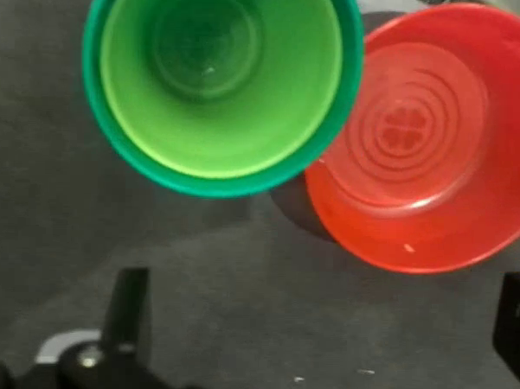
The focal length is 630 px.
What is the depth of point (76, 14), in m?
0.293
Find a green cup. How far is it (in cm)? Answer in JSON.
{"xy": [221, 48], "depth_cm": 28.3}
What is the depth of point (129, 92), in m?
0.221
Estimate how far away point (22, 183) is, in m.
0.316
